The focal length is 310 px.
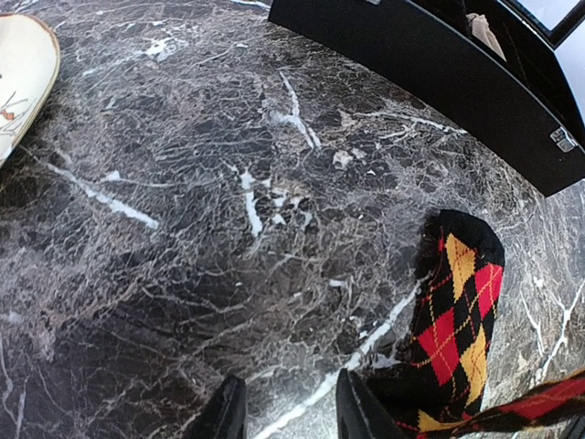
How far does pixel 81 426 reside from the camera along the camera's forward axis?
11.1 cm

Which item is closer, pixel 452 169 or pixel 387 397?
pixel 387 397

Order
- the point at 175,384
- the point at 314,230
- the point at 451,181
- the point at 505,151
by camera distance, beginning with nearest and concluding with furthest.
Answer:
the point at 175,384 → the point at 314,230 → the point at 451,181 → the point at 505,151

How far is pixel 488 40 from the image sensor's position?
24.7 cm

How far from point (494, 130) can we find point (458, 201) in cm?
9.2

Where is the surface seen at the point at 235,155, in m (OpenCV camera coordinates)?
(-0.030, -0.039, 0.184)

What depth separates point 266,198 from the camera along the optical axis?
0.180 metres

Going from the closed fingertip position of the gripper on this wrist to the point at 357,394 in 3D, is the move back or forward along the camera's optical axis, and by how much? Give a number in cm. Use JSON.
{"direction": "back", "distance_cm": 1.9}

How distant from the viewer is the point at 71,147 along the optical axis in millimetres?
158

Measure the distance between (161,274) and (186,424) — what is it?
0.078 metres

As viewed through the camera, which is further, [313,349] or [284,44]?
[284,44]

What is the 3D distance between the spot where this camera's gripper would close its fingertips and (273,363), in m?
0.061

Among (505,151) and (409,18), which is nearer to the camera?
(409,18)

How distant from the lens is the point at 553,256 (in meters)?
0.243

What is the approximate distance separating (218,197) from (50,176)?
105 mm

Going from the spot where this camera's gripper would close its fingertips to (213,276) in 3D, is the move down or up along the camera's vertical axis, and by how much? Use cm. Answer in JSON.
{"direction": "up", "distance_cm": 2.5}

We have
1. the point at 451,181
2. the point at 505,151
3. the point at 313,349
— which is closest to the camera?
the point at 313,349

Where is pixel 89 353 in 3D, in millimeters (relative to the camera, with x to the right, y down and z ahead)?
(-98, 66, 126)

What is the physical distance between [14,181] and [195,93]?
132 mm

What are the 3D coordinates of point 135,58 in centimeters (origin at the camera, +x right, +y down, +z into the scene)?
(-10.9, -11.8, 19.1)

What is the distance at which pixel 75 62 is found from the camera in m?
0.177

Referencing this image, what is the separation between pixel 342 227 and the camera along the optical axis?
0.610 feet

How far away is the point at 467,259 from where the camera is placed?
7.73 inches

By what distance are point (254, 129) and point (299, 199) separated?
54 millimetres

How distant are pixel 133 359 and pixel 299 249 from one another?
10.6 centimetres

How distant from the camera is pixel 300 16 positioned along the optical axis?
0.223 metres

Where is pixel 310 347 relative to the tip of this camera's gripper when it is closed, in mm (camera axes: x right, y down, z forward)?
(11, 13, 64)
